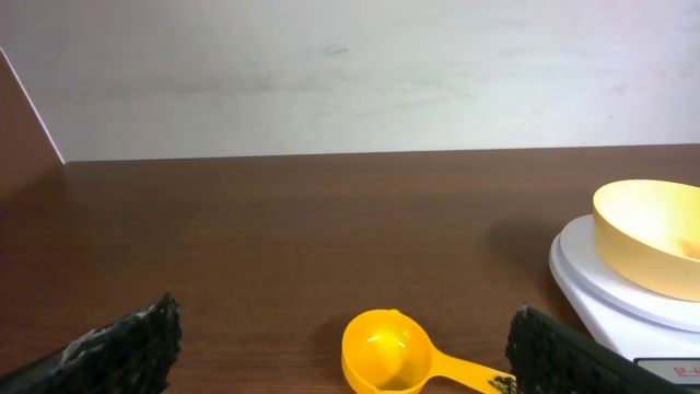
Based on the wrist camera, what up or down move of the end effector aligns it with the small yellow scoop at (392, 359)? 6.2 inches down
What horizontal-and-vertical displacement aligns the gripper with the scale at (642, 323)? 8.7 inches to the right, 5.1 inches down
Say whether the arm needs to shift left or right to align with the small yellow scoop at (392, 359). Right
How far does the small yellow scoop at (392, 359) lie from the point of view of this shot? 10.6 inches
What's the approach-axis offset to the scale from the fingertips? 5.0 inches
